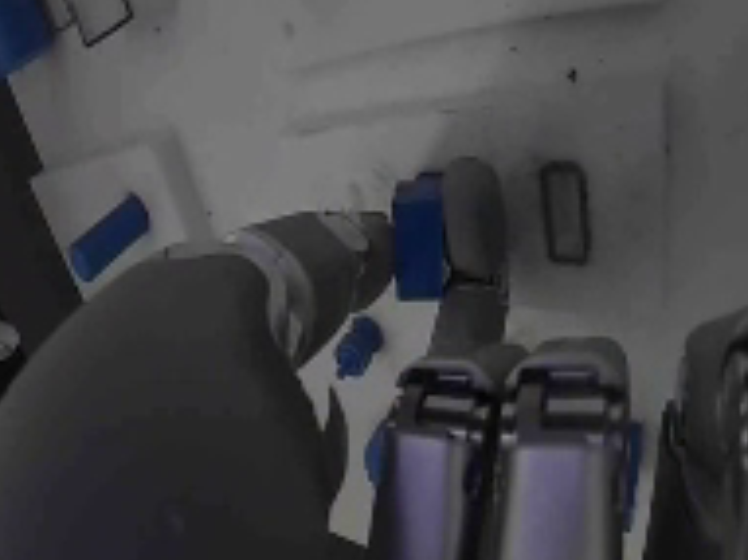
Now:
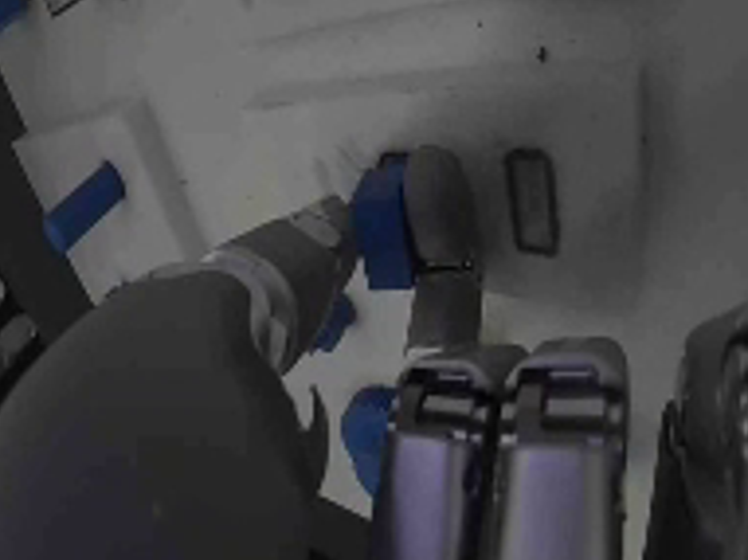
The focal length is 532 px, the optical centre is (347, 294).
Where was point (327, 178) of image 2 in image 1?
[361, 198]
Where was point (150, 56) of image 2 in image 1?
[182, 89]
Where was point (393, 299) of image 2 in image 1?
[418, 312]
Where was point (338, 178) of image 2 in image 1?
[373, 197]
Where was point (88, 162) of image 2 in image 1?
[111, 195]
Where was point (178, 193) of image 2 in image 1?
[204, 224]
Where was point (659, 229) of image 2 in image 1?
[682, 236]
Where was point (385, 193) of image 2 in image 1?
[424, 200]
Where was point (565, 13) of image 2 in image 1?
[593, 37]
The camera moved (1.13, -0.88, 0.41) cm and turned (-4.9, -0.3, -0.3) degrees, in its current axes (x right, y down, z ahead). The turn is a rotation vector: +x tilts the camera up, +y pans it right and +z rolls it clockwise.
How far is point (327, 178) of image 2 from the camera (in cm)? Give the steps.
In image 1: (361, 198)
Lens distortion: too large to triangulate
Depth ≈ 15.2 cm
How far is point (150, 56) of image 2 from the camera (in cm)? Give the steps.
In image 1: (182, 89)
Lens distortion: too large to triangulate
Depth ≈ 18.2 cm
